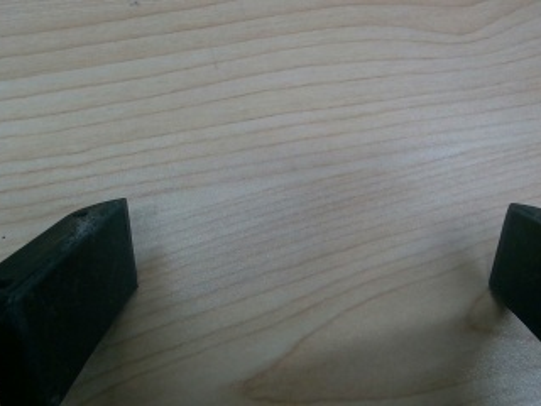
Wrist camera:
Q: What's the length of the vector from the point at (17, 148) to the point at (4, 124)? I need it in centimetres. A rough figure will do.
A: 1 centimeter
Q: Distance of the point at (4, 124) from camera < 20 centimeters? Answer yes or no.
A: yes
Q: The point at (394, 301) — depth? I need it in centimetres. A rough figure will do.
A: 9 centimeters
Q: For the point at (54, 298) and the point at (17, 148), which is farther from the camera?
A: the point at (17, 148)
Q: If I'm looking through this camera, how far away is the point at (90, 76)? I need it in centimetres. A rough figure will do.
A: 13 centimeters
